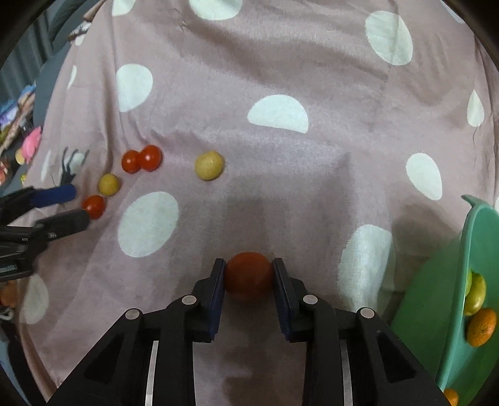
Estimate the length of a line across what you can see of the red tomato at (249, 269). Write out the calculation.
True span ≈ 3.0 cm
Endpoints: (249, 251), (249, 302)
Span in pixels = 302 - 251 = 51 px
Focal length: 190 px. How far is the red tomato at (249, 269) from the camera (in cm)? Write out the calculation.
Depth = focal length * true span / span in pixels = 190 * 3.0 / 51 = 11.2 cm
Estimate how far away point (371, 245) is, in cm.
10.0
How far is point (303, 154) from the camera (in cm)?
15.8
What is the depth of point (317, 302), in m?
0.07
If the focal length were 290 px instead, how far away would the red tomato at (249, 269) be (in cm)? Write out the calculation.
Depth = focal length * true span / span in pixels = 290 * 3.0 / 51 = 17.1 cm
